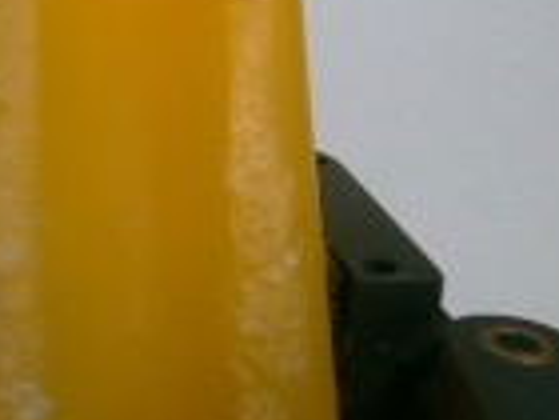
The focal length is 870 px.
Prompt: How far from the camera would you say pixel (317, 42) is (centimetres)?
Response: 26.3 cm

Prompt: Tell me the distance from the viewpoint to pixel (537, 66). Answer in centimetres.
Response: 28.6 cm

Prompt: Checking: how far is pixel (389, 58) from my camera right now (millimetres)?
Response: 270 mm

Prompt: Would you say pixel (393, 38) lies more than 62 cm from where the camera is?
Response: no

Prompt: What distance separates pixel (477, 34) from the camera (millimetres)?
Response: 284 mm

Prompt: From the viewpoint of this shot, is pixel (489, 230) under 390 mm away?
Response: yes

